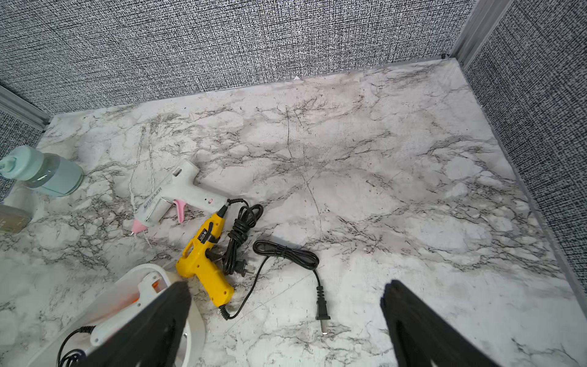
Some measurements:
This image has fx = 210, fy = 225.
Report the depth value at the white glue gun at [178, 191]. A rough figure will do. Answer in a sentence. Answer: Along the camera's viewing axis, the white glue gun at [178, 191] is 16 inches out.
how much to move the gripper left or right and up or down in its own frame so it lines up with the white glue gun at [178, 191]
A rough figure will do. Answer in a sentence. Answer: In the gripper's frame, pointing the fingers straight at the white glue gun at [178, 191] calls for a shift of 8 inches left and 4 inches down.
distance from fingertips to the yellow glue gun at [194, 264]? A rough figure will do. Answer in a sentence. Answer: The yellow glue gun at [194, 264] lies roughly 12 inches from the fingertips.
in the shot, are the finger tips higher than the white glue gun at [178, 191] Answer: No.
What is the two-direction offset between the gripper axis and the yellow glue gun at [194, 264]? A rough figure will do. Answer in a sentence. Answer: The alignment correction needed for the yellow glue gun at [194, 264] in gripper coordinates is 6 inches left and 7 inches down.
